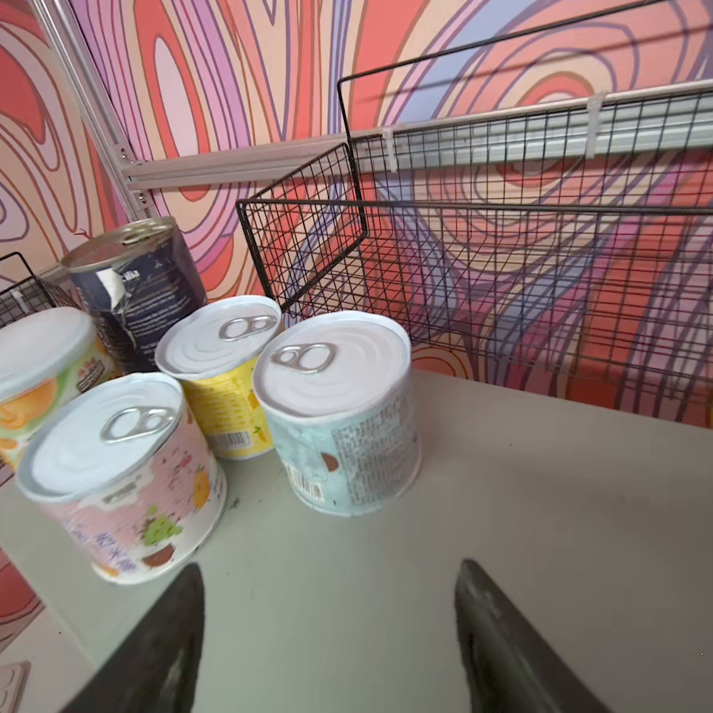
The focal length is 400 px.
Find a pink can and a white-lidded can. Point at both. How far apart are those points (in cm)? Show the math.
Pink can: at (117, 469), depth ≈ 16.4 cm
White-lidded can: at (331, 372), depth ≈ 18.2 cm
Gap in the image plane ≈ 9.5 cm
Depth gap = 18.2 - 16.4 = 1.8 cm
Total distance = √(gap in the image plane² + depth gap²) = √(9.5² + 1.8²) = 9.7 cm
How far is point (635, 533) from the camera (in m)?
0.156
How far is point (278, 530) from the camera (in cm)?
19.5
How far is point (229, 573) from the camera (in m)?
0.183
